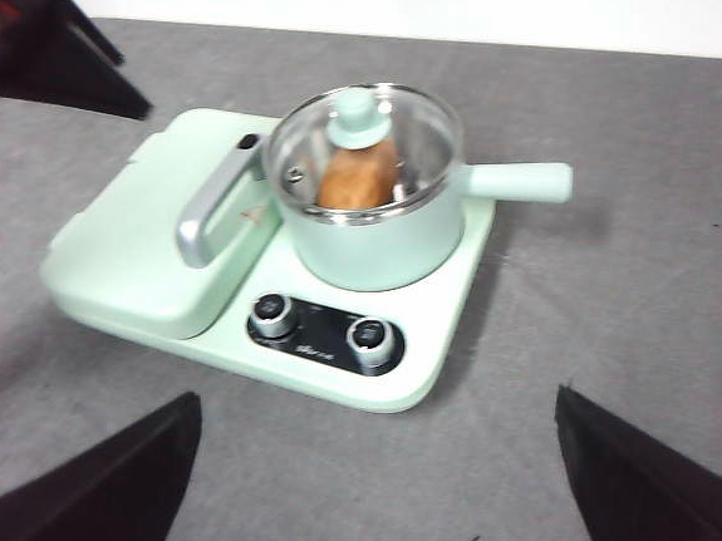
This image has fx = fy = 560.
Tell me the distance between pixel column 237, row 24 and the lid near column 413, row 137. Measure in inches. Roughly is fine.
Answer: 23 inches
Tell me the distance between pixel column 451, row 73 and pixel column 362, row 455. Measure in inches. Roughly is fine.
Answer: 21 inches
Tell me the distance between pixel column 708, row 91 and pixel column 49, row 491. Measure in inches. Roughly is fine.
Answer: 30 inches
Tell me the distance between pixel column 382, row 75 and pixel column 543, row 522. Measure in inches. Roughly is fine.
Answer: 23 inches
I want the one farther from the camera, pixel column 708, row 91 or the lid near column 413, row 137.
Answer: pixel column 708, row 91
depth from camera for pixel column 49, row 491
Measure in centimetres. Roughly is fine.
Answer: 8 centimetres
